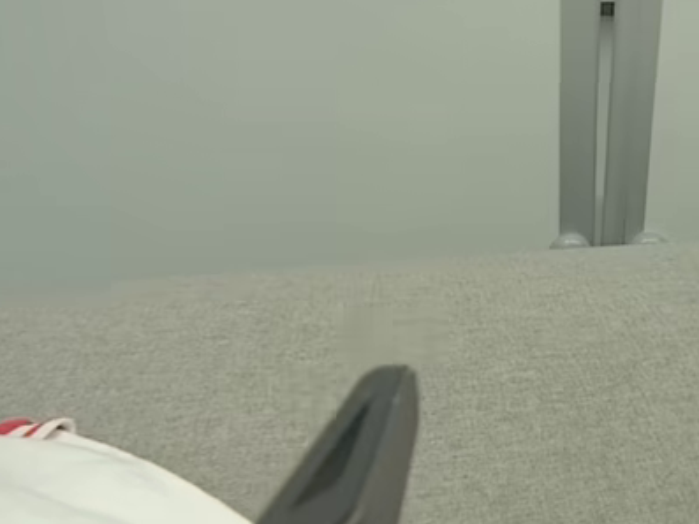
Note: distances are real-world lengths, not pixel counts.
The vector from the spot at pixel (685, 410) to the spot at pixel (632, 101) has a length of 46.0 centimeters.
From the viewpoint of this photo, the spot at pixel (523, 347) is 33.7 centimeters away.
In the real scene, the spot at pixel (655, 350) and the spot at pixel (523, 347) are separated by 5.3 centimeters, point to point.
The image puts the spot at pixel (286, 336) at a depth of 36.9 centimeters.
